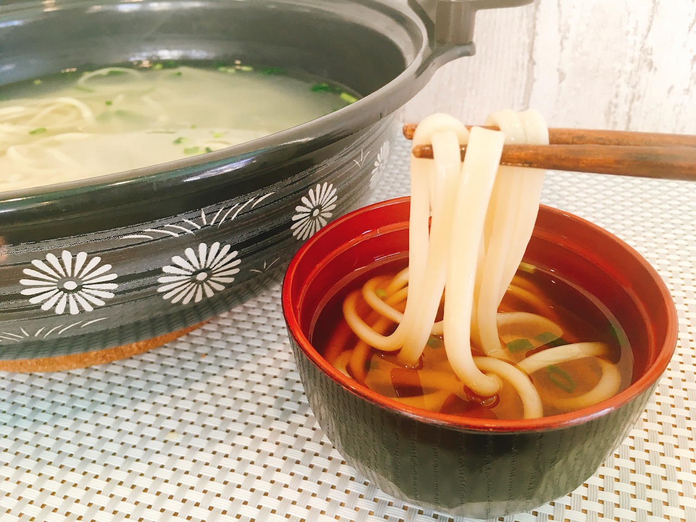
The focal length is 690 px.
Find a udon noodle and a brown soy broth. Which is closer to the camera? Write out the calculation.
Udon noodle: at (468, 282), depth ≈ 20.2 cm
Brown soy broth: at (433, 359), depth ≈ 22.2 cm
Compare the depths: 20.2 < 22.2
Answer: udon noodle
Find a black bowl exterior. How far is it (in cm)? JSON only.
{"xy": [460, 452], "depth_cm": 16.5}
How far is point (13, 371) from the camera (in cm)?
25.1
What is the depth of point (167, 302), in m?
0.220
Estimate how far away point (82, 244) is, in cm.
19.1
